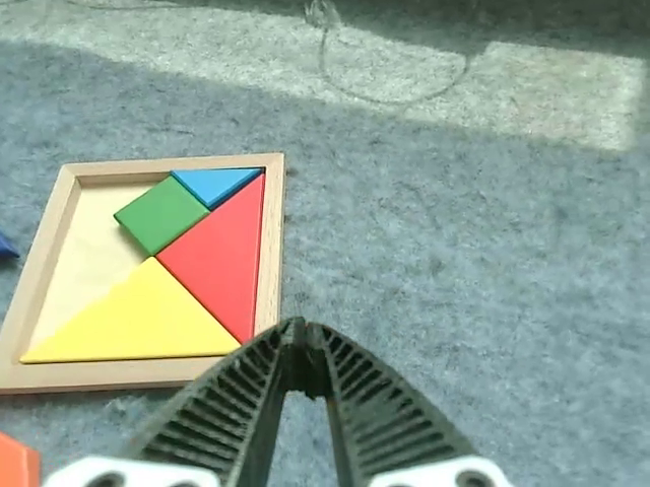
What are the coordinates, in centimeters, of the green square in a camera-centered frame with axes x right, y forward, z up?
[-8.5, 22.7, 1.6]
